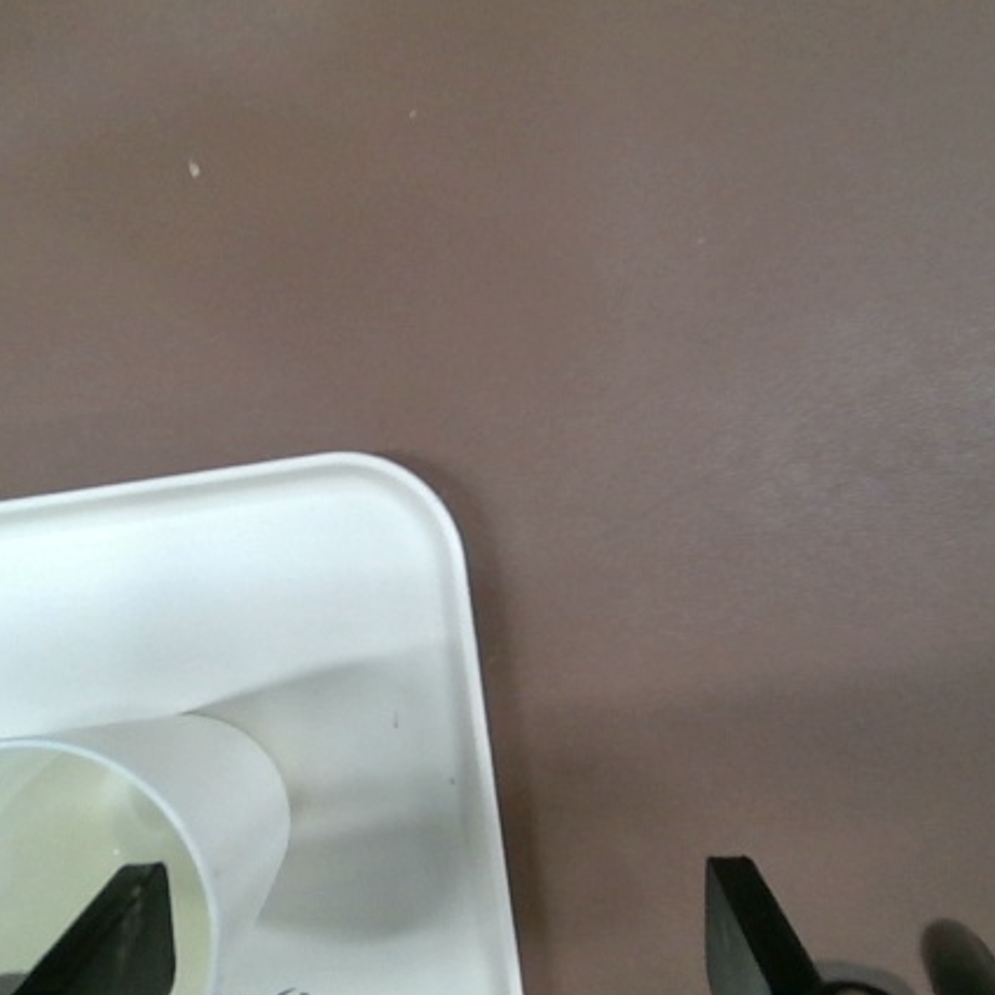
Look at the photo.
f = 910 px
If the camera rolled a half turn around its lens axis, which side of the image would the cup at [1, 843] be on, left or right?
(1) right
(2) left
(1) right
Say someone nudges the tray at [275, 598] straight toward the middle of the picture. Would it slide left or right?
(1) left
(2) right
(2) right
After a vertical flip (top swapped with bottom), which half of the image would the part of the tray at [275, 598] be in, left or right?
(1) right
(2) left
(2) left
